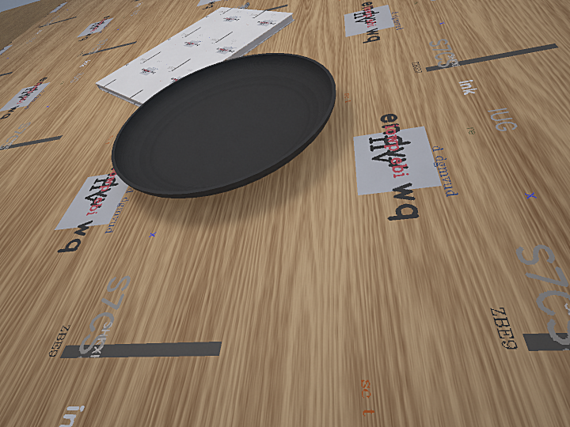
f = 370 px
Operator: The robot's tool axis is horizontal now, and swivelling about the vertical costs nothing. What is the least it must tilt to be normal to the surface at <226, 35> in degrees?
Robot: about 90 deg
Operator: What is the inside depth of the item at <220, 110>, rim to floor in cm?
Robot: about 2.2cm
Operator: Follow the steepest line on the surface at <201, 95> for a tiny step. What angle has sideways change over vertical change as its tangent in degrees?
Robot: about 65 deg
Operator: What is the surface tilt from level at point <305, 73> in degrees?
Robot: about 39 deg
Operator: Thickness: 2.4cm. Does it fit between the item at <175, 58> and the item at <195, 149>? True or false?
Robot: false
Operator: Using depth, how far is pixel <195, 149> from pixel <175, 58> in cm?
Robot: about 21.5cm
